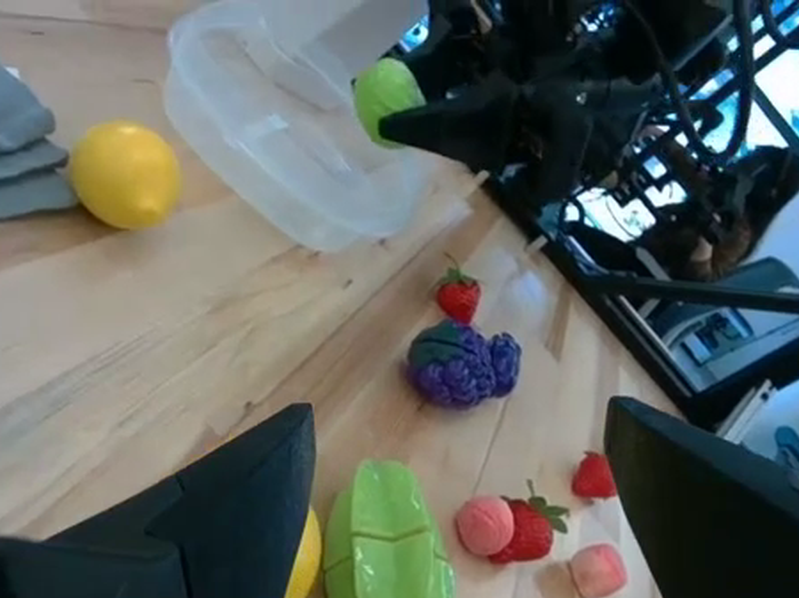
**If two balls were rolled at equal speed straight from the camera, one to the red strawberry at (595, 487) and one to the yellow toy lemon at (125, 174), which object would be hit first, the red strawberry at (595, 487) or the yellow toy lemon?**
the yellow toy lemon

**Is `depth(the red strawberry at (595, 487)) - depth(the yellow toy lemon)` negative or positive?**
positive

**Does the red strawberry at (595, 487) appear somewhere other than right of the photo's centre?**
no

**If the picture loses rows of pixels from its top, does the red strawberry at (595, 487) outlast the yellow toy lemon?**
yes

**From the camera's view, does the red strawberry at (595, 487) add to the count of things on the gripper's left side?**
no

**Which side edge of the image, left or right, would the yellow toy lemon reach if pushed sideways along the longest route out?**
right

